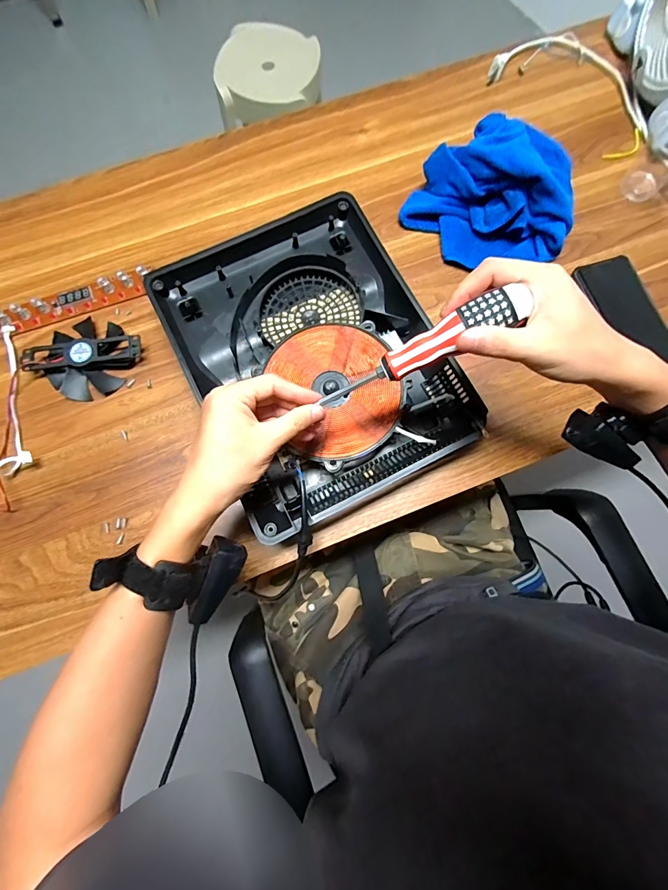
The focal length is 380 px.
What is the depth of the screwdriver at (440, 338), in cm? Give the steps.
Opposite edges: (319, 401), (534, 303)
True size across the line of sight ≈ 18.6 cm
Size in the image = √((534 - 319)² + (401 - 303)²) = 236 px
Depth = focal length × true size / size in the image = 380 × 18.6 / 236 = 29.9 cm
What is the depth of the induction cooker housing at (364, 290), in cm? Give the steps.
Opposite edges: (260, 226), (380, 496)
True size across the line of sight ≈ 34.8 cm
Size in the image = √((380 - 260)² + (496 - 226)²) = 295 px
Depth = focal length × true size / size in the image = 380 × 34.8 / 295 = 44.8 cm
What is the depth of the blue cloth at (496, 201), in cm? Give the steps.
Opposite edges: (398, 212), (574, 211)
True size across the line of sight ≈ 22.4 cm
Size in the image = √((574 - 398)² + (212 - 211)²) = 176 px
Depth = focal length × true size / size in the image = 380 × 22.4 / 176 = 48.4 cm
